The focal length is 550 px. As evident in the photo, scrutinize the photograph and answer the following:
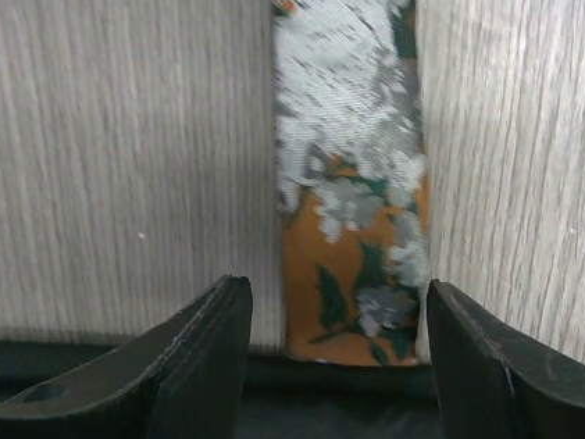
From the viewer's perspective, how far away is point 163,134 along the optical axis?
0.517ft

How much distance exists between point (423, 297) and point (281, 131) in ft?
0.167

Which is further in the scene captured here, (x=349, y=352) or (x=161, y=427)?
(x=349, y=352)

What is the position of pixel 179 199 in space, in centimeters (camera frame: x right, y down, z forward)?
(-3.2, -0.6, 16.3)

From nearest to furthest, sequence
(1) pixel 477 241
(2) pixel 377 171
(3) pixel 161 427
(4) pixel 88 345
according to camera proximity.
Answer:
(3) pixel 161 427
(2) pixel 377 171
(1) pixel 477 241
(4) pixel 88 345

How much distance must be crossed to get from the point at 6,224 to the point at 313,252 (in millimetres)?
102

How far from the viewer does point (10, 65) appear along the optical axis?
15.7cm

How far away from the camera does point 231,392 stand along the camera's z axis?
0.418ft

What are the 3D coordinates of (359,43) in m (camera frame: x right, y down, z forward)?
(0.015, -0.040, 0.122)

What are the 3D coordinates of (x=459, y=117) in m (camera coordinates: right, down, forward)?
(0.046, -0.028, 0.146)

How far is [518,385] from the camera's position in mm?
73

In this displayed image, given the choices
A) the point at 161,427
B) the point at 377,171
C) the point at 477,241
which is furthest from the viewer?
the point at 477,241

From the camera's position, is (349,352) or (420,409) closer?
(349,352)

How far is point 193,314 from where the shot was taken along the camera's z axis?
4.48 inches

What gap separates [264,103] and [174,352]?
0.080 m

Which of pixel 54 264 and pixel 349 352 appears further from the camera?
pixel 54 264

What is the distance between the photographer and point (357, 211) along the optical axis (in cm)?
12.1

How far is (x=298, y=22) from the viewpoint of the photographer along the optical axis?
0.123 meters

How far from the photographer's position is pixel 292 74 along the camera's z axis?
0.400 feet

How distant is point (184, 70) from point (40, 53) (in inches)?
1.54

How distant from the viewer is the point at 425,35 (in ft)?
0.464

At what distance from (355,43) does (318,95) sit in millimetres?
14

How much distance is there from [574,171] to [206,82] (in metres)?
0.106
